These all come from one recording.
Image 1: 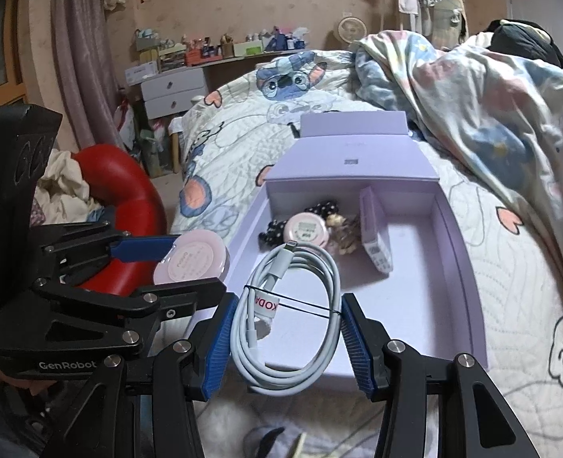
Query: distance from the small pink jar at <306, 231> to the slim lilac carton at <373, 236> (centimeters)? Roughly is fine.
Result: about 8 centimetres
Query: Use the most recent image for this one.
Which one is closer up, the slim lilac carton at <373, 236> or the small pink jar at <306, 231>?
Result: the slim lilac carton
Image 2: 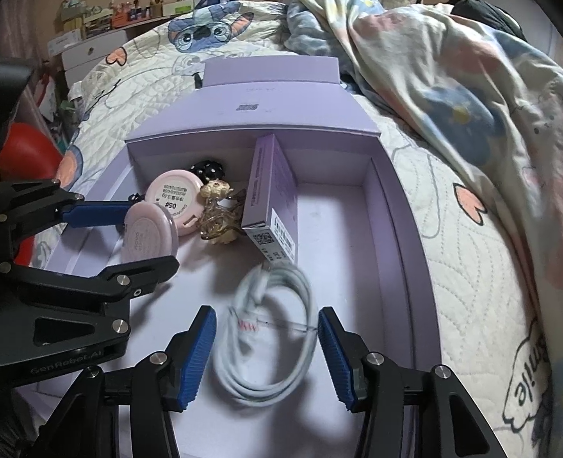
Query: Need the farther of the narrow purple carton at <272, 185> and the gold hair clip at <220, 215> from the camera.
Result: the gold hair clip
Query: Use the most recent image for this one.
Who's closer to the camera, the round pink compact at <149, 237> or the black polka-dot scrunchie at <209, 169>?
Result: the round pink compact
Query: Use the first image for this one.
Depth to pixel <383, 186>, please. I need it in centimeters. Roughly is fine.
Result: about 27 centimetres
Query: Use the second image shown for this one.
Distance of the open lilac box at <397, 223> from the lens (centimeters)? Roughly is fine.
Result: about 14 centimetres
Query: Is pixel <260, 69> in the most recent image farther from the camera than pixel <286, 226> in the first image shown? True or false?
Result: true
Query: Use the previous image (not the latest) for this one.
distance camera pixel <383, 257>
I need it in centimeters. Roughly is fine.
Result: about 22 centimetres
